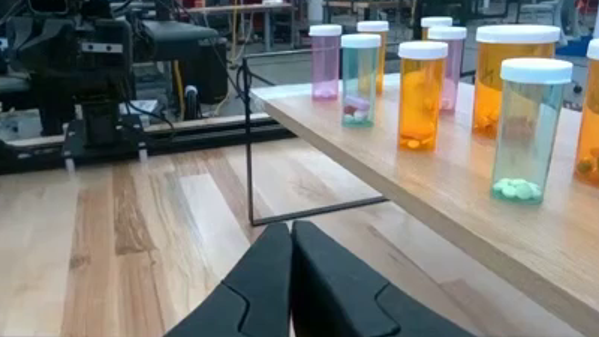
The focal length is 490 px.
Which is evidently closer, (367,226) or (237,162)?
(367,226)

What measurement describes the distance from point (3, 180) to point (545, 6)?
4.43m

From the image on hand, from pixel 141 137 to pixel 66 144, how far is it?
0.11 m

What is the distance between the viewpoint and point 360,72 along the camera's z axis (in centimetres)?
35.0

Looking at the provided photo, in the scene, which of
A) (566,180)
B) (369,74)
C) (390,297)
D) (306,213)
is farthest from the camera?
(306,213)

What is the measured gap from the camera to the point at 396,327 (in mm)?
63

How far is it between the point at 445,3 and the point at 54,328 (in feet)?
13.17

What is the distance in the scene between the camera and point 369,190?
0.61m

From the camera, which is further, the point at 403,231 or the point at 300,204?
the point at 300,204

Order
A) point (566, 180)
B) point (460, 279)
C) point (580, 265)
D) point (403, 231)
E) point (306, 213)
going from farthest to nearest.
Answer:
point (306, 213) > point (403, 231) > point (460, 279) > point (566, 180) > point (580, 265)

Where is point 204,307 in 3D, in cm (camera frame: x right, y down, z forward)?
(-1.3, 1.9, 6.6)

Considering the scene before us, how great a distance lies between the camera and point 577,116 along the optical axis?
366 millimetres

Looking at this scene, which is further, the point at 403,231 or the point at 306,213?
the point at 306,213

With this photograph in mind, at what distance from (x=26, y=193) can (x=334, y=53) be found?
0.45m

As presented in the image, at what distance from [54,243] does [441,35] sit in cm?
41.6

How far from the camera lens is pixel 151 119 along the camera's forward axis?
849 millimetres

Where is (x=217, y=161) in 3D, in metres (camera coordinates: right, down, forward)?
(-0.122, -0.011, 0.712)

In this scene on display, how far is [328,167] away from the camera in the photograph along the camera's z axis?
69.2cm

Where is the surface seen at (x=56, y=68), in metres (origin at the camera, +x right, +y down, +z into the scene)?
(-0.258, -0.107, 0.486)

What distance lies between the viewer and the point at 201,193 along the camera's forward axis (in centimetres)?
60.2

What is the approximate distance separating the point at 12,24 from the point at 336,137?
397 millimetres

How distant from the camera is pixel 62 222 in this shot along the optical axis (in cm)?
52.5

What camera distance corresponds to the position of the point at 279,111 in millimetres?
404
